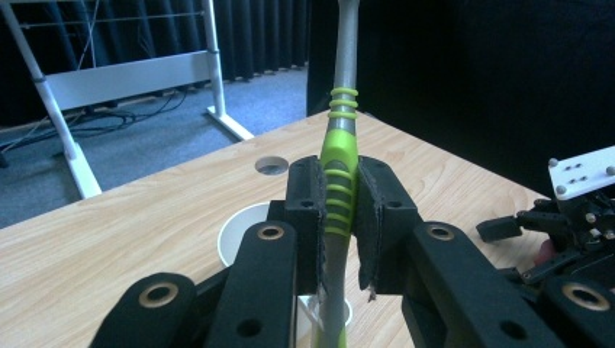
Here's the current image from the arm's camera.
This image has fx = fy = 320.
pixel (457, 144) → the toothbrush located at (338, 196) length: 1083 mm
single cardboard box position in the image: not visible
